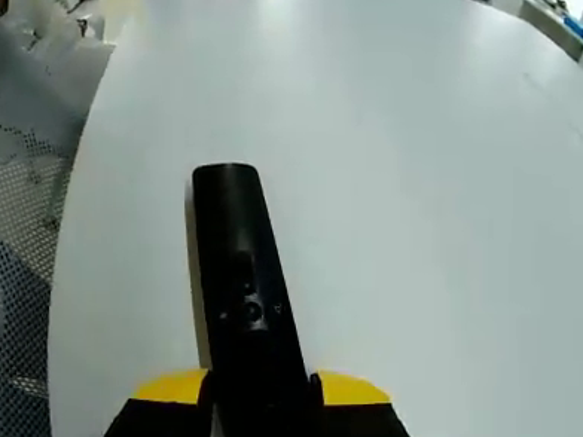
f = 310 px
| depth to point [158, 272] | 14.4 cm. |
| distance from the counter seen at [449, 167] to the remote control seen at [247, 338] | 18.0 cm. |
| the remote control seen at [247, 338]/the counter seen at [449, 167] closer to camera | The remote control. |
